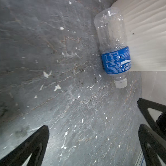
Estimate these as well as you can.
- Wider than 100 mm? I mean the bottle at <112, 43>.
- No.
